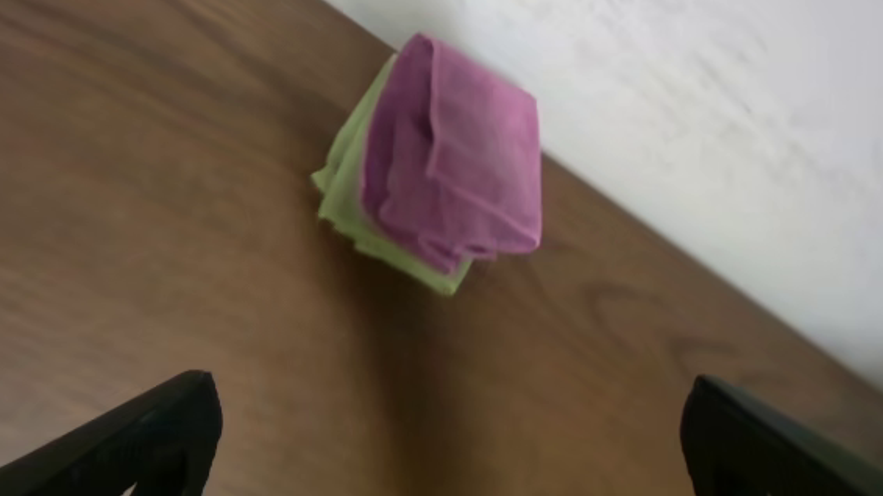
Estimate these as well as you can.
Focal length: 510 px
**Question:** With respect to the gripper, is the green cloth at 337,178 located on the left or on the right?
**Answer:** left

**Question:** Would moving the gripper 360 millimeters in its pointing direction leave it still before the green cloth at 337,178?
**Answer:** no

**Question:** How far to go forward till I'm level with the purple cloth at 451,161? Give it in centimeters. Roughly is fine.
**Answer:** roughly 24 centimeters

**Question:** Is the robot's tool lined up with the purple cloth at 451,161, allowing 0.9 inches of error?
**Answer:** no

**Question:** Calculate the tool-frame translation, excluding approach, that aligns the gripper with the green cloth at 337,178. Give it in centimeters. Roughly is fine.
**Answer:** left by 8 centimeters, down by 6 centimeters

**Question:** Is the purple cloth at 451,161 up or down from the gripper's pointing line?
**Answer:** down

